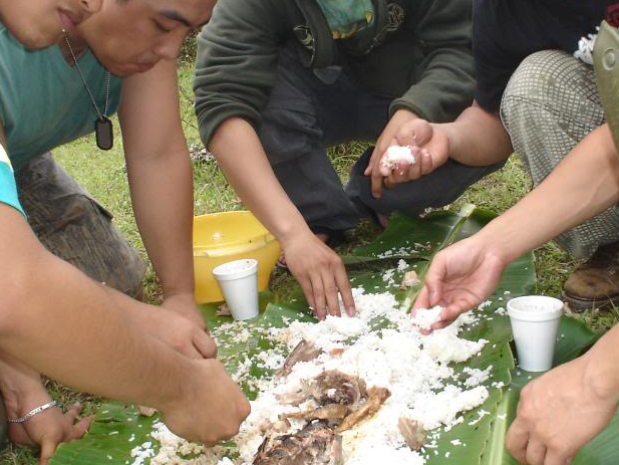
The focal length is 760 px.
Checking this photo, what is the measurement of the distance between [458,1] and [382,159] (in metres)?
0.92

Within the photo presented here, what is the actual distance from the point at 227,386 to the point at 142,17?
1199 mm

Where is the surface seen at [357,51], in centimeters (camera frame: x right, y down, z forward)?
(21, -80, 335)

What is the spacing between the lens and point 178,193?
274 centimetres

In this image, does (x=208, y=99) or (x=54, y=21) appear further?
(x=208, y=99)

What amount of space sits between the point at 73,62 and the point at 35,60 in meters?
0.15

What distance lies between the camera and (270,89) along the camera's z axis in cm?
333

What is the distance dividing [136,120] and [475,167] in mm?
1377

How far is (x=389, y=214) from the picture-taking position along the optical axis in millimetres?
3426

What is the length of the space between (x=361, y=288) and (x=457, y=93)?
3.05 feet

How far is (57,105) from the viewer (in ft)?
8.30

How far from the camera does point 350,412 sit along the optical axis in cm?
196

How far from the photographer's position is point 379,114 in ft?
12.1

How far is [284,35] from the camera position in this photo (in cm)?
337

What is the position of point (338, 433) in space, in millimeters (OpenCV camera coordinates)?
(73, 492, 1891)

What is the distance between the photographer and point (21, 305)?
1.33 metres

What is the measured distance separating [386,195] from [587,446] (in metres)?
1.68

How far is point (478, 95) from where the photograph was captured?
2.88 m

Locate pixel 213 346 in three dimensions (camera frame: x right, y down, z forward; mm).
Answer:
(-287, 341, 2313)

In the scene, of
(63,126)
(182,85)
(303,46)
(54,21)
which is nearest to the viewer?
(54,21)

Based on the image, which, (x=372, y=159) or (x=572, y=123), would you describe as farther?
(x=372, y=159)

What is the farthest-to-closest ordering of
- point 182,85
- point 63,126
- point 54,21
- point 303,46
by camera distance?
point 182,85 → point 303,46 → point 63,126 → point 54,21

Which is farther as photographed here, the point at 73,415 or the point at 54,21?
the point at 73,415
